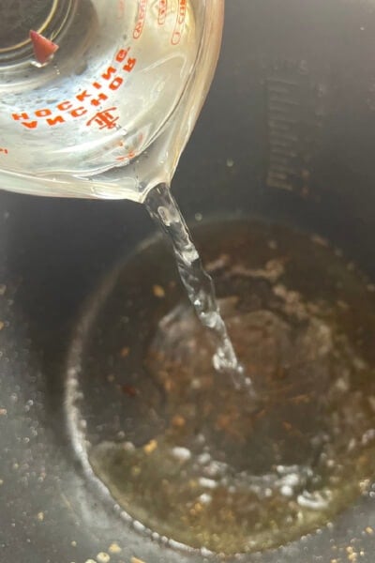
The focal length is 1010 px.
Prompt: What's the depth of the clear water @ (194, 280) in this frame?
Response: approximately 42.1 cm

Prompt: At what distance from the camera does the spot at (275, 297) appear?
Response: approximately 44.1 cm

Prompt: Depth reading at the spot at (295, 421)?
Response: approximately 41.0 cm

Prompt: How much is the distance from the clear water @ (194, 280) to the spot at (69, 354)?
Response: approximately 6.5 cm

